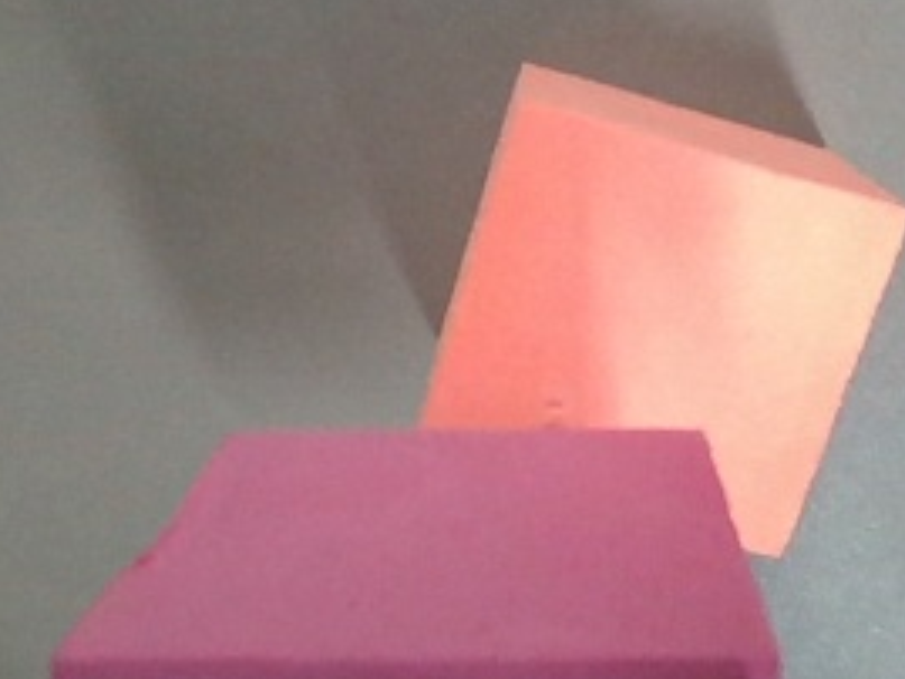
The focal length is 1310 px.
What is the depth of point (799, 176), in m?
0.197
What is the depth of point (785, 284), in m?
0.197
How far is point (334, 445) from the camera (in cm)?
15.3
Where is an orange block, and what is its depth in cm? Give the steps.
Pixel: (674, 270)
Opposite edges: (475, 232), (849, 373)
Apparent span = sqrt((849 - 475)^2 + (373 - 232)^2) = 400 px
Actual span ≈ 6.1 cm
Depth = focal length * actual span / apparent span = 1310 * 6.1 / 400 = 20.0 cm
